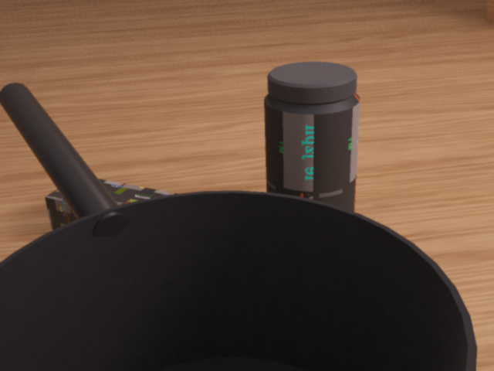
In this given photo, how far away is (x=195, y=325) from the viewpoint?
351mm

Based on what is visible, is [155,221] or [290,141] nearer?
[155,221]

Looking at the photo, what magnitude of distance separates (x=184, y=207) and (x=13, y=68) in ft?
2.766

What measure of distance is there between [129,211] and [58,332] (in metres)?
0.070

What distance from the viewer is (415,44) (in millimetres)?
1087

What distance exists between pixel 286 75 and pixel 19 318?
0.811 feet

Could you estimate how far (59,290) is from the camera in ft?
0.971

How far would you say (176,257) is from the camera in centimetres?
33.1

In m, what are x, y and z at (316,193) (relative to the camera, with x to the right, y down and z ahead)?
(0.051, 0.006, 0.437)

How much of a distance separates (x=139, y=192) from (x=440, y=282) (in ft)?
0.999

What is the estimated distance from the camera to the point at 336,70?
1.423 feet

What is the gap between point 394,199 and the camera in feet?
1.797

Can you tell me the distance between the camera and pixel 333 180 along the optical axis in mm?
435

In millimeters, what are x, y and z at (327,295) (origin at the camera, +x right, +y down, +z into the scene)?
(44, 59, 321)

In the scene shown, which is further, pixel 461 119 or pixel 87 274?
pixel 461 119

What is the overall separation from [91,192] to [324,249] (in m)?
0.128

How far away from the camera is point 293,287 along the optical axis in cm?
33.1

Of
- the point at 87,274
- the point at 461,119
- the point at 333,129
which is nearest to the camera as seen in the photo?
the point at 87,274

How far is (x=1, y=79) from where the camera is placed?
0.980 metres

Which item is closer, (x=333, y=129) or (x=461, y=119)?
(x=333, y=129)

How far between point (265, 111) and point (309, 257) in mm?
153

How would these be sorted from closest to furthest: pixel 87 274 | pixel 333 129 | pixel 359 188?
pixel 87 274 → pixel 333 129 → pixel 359 188

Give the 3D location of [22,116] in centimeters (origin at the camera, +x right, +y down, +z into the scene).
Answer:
(-14.5, -4.5, 38.3)
